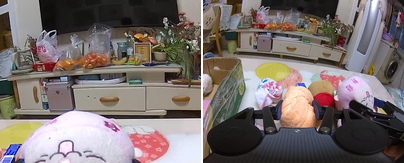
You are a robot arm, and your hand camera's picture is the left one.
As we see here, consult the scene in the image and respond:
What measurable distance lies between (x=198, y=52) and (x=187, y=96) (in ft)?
1.311

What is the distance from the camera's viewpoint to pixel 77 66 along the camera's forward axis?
50.04 inches

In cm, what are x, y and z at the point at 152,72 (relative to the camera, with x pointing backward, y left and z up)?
(-123.0, -36.5, 6.8)

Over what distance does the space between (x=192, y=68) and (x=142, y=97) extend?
450 millimetres

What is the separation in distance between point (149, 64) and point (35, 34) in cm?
104.1

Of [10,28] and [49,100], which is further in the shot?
[10,28]

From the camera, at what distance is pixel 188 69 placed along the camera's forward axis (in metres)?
1.181

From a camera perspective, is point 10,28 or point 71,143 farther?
point 10,28

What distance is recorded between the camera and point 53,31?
1.332m

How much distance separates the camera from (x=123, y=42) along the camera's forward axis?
1.428 m

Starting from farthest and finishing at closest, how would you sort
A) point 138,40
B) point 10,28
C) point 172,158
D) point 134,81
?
point 10,28 → point 138,40 → point 134,81 → point 172,158

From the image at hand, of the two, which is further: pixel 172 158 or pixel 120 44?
pixel 120 44

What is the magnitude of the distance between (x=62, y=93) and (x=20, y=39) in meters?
0.767

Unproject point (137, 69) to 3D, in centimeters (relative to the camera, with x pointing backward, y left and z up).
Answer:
(-120.6, -24.8, 9.0)

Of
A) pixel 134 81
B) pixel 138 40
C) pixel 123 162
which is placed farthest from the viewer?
pixel 138 40

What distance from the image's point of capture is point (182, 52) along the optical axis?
1.259 metres

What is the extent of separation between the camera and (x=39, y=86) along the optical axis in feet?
4.440

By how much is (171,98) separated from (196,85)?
8.40 inches

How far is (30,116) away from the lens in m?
1.477

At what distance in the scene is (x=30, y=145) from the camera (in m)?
0.109

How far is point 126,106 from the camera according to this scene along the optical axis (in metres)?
1.257

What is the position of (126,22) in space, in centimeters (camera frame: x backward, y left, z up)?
(-137.8, -21.5, 47.3)

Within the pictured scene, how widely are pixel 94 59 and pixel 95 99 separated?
28.4 centimetres
